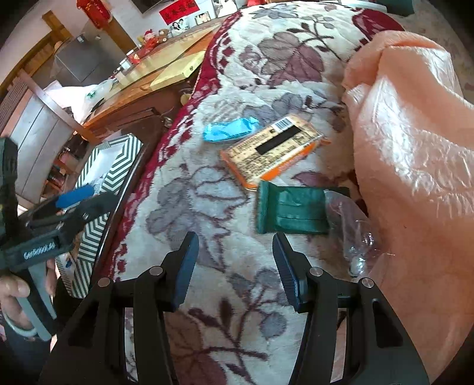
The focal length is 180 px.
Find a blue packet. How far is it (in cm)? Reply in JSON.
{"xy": [229, 129], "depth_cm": 20.8}
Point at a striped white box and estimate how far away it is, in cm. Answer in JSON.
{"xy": [113, 166], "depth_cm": 26.4}
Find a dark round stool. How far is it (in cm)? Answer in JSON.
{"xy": [130, 189], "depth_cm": 29.8}
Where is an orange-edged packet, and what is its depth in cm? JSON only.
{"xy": [274, 149], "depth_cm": 18.9}
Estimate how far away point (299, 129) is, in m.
0.192
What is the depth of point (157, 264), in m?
0.197
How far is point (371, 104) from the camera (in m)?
0.123
